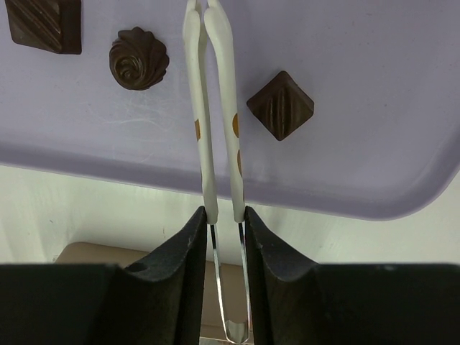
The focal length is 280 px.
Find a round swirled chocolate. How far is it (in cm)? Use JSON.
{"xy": [139, 60], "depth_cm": 12.9}
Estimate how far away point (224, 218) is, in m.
0.203
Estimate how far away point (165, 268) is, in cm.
7.2
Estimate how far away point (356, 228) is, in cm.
20.4
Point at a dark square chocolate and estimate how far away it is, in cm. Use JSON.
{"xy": [280, 106], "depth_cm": 14.1}
